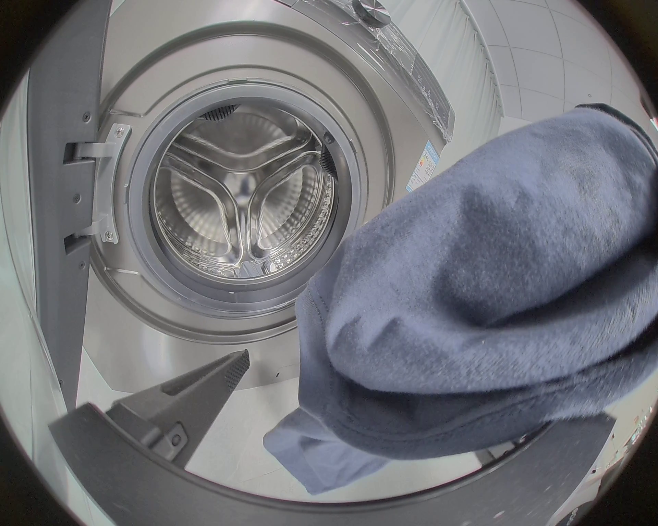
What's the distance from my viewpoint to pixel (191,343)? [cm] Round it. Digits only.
24

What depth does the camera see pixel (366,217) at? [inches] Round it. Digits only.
12

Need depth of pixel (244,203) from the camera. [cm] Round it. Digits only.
44

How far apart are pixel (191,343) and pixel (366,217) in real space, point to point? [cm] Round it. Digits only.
38

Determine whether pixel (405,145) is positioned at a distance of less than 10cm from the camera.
nope

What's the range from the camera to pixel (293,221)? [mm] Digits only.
569

